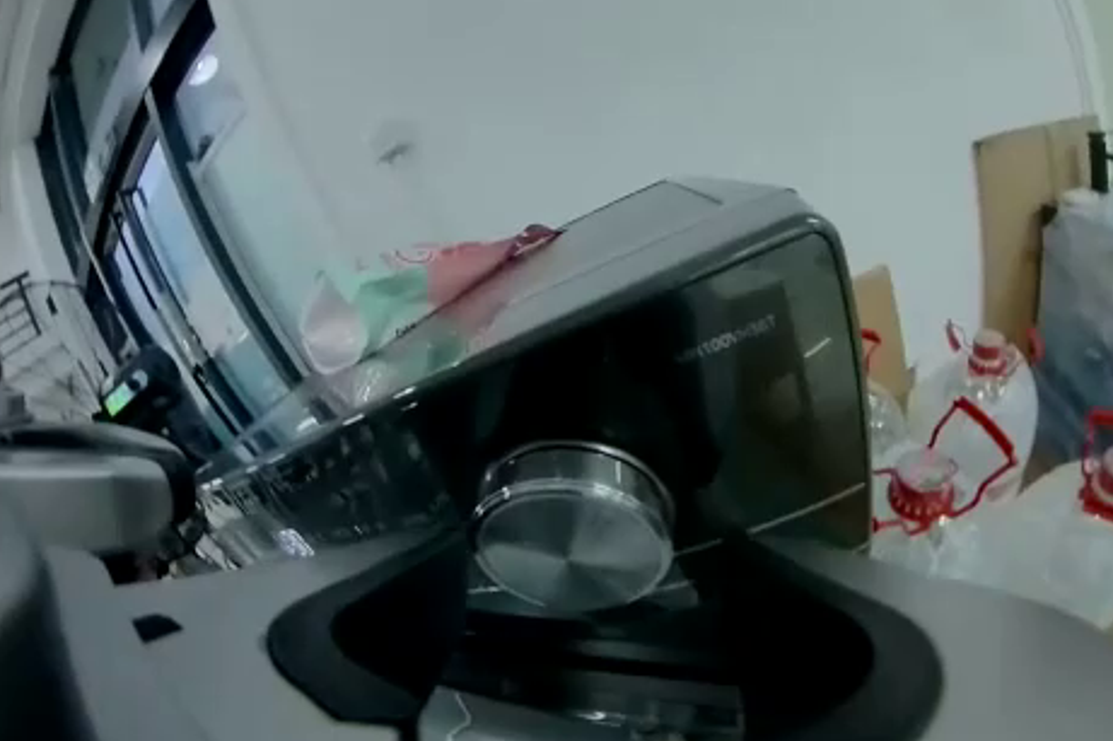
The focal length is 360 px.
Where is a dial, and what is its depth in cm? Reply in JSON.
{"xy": [573, 522], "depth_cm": 7.2}
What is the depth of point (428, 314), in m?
0.292
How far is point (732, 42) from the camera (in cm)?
55.7
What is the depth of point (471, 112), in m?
0.688
